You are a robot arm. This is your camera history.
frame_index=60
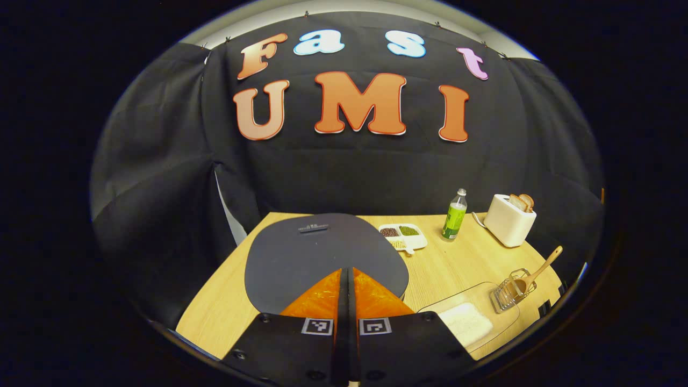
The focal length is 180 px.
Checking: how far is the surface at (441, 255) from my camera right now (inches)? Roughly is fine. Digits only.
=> 18
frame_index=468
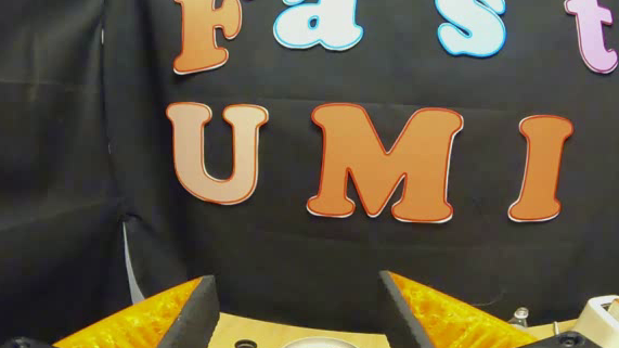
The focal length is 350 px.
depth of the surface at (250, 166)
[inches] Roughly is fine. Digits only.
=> 36
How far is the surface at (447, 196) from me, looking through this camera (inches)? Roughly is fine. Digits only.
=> 32
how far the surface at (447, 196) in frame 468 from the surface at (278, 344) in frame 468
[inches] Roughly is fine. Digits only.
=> 24
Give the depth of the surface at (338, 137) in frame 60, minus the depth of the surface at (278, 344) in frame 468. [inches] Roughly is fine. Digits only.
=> -8
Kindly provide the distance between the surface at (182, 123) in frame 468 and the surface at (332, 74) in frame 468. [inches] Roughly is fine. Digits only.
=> 18
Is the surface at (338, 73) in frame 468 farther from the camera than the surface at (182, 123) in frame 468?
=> no
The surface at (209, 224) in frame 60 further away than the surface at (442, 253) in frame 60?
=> yes
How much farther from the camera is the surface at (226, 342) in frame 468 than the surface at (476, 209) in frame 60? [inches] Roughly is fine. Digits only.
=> 5
